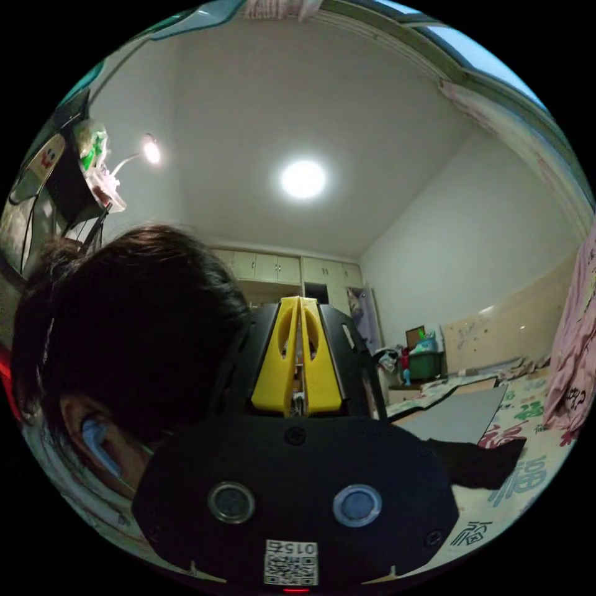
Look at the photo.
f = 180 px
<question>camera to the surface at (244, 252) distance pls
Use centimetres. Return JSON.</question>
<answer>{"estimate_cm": 533.1}</answer>
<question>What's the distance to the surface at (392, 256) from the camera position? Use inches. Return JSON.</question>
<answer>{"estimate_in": 189.0}</answer>
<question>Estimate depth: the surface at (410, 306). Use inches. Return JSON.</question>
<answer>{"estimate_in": 160.7}</answer>
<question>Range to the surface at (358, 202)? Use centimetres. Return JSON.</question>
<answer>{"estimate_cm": 413.5}</answer>
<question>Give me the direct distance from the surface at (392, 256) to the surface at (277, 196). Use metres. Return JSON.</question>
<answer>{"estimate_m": 3.699}</answer>
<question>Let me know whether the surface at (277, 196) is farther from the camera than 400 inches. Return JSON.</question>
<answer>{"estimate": false}</answer>
